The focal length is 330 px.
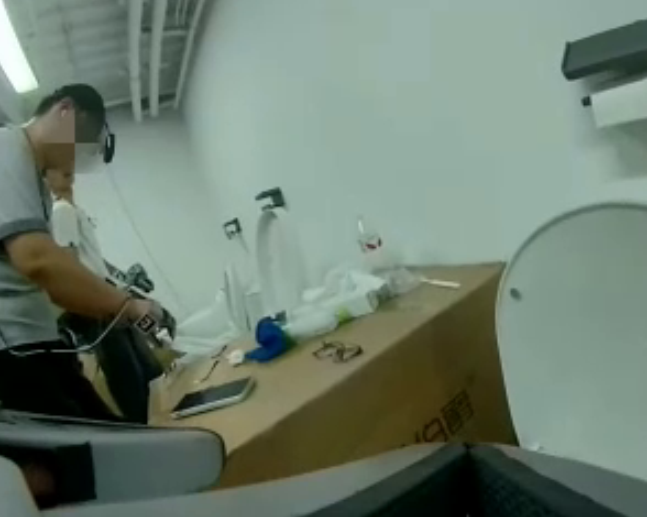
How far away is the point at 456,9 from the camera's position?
1.943ft

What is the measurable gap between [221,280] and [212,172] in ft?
3.616

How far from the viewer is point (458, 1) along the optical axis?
0.580m

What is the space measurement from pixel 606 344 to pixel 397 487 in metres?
0.356

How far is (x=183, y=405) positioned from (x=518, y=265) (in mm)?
653

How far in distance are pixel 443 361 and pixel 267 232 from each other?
3.214ft

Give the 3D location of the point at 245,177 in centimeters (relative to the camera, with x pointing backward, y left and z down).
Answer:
(-216.7, 49.0, -49.1)

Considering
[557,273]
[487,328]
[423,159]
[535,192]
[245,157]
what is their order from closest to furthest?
1. [557,273]
2. [535,192]
3. [487,328]
4. [423,159]
5. [245,157]

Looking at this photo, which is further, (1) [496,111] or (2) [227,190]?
(2) [227,190]

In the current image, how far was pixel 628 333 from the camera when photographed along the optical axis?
24.6 cm

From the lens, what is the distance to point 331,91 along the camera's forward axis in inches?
42.80

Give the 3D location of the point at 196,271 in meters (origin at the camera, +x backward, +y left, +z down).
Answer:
(-3.453, 1.234, 0.117)

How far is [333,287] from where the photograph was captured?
0.930 meters

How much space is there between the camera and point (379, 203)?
41.58 inches

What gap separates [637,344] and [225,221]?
309.8 cm

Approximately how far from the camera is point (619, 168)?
1.342ft

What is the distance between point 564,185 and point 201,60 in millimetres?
2658

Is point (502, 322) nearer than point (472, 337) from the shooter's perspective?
Yes

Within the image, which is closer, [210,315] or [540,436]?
[540,436]

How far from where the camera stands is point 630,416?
252 millimetres

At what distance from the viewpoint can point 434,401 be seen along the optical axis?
23.23 inches

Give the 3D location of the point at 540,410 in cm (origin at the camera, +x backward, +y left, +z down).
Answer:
(-38.4, -29.8, 22.8)

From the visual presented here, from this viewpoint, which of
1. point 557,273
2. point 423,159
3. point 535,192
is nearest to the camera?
point 557,273
